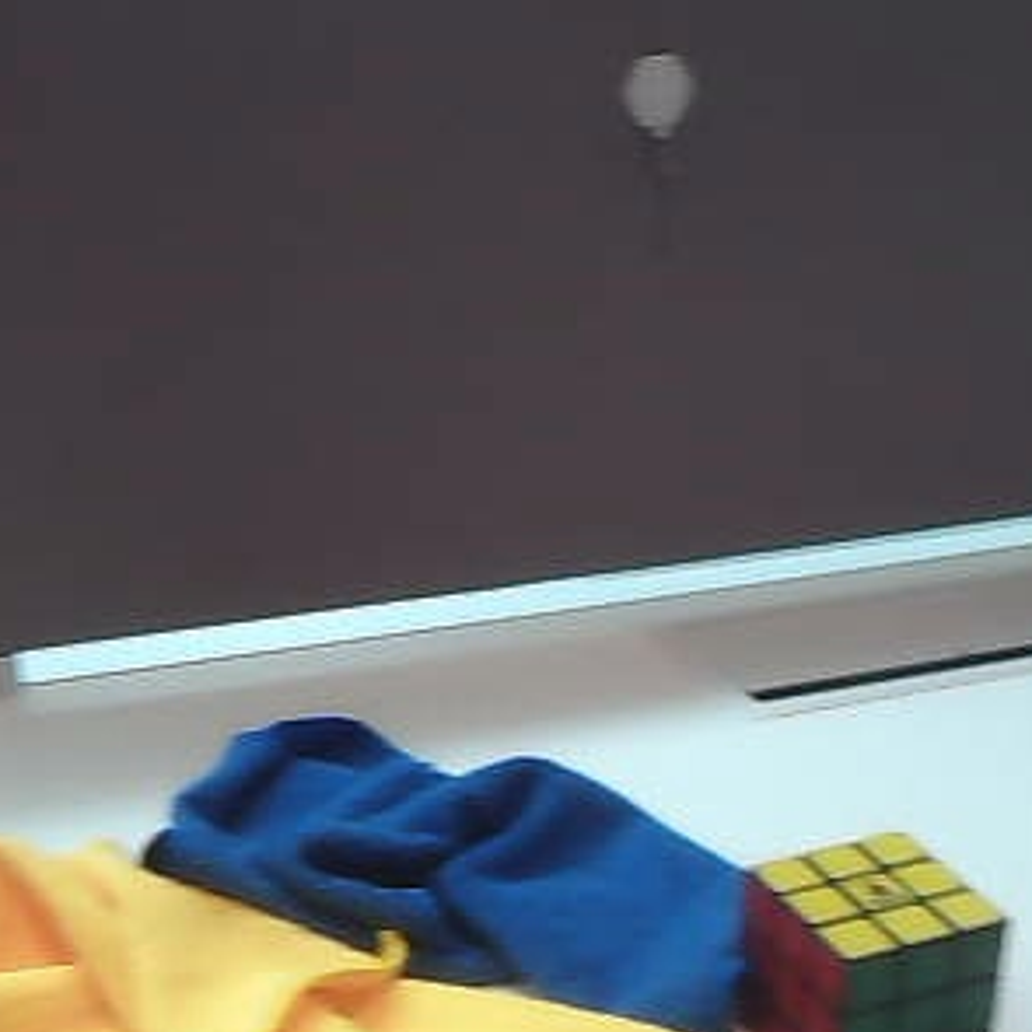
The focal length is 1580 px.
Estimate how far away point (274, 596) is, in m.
0.743
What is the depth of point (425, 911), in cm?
51.2
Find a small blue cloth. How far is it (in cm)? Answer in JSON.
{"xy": [519, 876], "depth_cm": 53.9}
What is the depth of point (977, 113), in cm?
78.0
